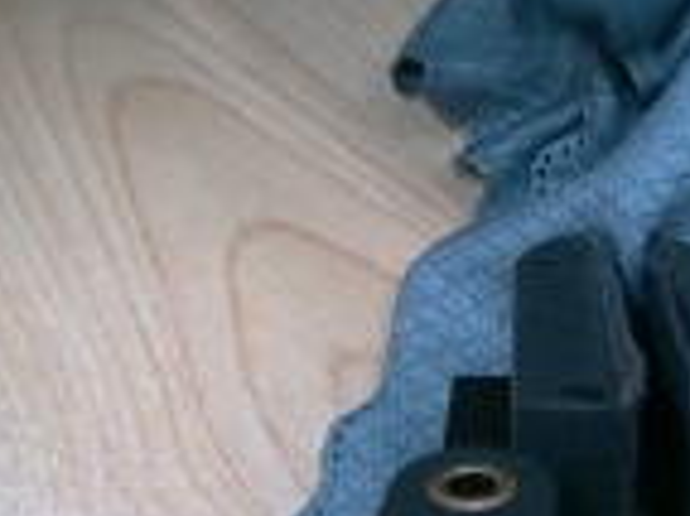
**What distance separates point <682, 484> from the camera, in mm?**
I'd estimate 69 millimetres.

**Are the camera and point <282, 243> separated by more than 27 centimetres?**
Nope

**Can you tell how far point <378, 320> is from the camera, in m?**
It's roughly 0.119 metres from the lens.

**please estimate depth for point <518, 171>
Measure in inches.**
Point <518, 171> sits about 4.5 inches away.

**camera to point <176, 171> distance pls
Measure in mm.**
Maybe 135 millimetres.

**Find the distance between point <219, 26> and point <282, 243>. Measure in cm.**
Looks like 3.7 centimetres.

